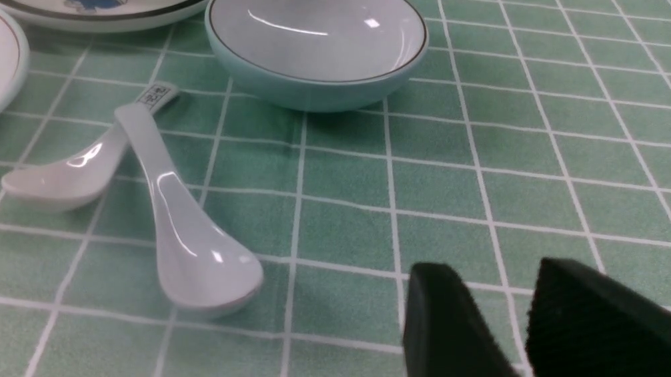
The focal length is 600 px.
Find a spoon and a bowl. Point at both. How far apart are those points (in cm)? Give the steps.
Spoon: pixel (57, 186), depth ≈ 27.6 cm
Bowl: pixel (318, 36), depth ≈ 42.0 cm
Gap in the image plane ≈ 16.1 cm
Depth gap = 42.0 − 27.6 = 14.4 cm
Distance = √(gap in the image plane² + depth gap²) = √(16.1² + 14.4²) = 21.6 cm
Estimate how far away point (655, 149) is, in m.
0.356
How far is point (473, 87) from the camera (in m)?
0.390
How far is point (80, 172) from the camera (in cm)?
29.1
